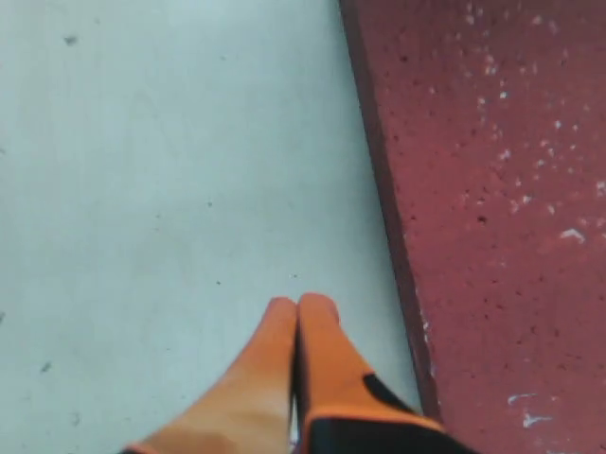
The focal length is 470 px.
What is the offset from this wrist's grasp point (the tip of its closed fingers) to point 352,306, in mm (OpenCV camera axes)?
(22, 10, 77)

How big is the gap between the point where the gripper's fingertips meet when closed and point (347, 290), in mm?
80

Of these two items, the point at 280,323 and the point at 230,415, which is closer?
the point at 230,415

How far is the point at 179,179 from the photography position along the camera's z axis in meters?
0.206

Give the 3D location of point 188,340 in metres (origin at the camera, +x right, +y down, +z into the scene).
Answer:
(-0.048, 0.056, 0.199)

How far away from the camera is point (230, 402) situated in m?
0.071

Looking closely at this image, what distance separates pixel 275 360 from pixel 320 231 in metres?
0.118

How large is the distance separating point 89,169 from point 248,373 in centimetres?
16.0

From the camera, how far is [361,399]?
7.3 centimetres

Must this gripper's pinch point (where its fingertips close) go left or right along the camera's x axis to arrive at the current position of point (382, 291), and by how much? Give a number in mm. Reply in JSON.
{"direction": "right", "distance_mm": 34}

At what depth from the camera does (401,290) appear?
19.3 cm

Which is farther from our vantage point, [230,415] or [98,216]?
[98,216]

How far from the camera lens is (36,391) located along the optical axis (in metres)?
0.200

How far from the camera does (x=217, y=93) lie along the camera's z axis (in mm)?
208

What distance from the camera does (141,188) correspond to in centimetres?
20.6

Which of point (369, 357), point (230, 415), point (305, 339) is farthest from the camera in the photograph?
point (369, 357)

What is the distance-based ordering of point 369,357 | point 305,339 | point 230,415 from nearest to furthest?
1. point 230,415
2. point 305,339
3. point 369,357

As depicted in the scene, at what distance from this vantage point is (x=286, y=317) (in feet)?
0.331

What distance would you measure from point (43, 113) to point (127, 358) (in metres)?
0.115

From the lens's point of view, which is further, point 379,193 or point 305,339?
point 379,193

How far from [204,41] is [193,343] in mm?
133

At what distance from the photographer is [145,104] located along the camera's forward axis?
0.210 metres

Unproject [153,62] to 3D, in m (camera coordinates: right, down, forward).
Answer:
(-0.067, -0.065, 0.211)

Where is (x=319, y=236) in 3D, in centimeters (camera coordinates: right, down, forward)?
(0.8, 1.3, 20.0)

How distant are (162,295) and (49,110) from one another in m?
0.098

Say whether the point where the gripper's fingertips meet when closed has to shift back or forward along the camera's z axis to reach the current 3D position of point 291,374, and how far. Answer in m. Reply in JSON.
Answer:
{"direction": "back", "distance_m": 0.038}

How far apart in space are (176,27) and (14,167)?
3.75 inches
